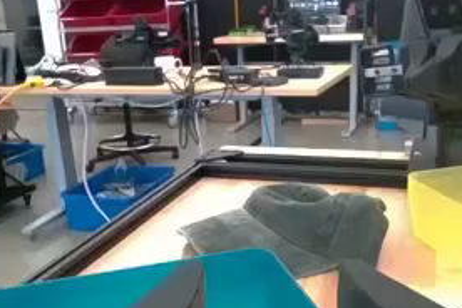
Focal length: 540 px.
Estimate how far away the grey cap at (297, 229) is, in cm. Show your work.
Real span ≈ 16.7 cm
Opposite edges: (220, 215), (381, 246)
Apparent span = √((381 - 220)² + (246 - 215)²) = 164 px
Depth = focal length · real span / apparent span = 540 · 16.7 / 164 = 55.0 cm
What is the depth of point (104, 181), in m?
3.506
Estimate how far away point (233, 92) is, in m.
2.262
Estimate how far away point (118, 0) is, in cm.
485.7
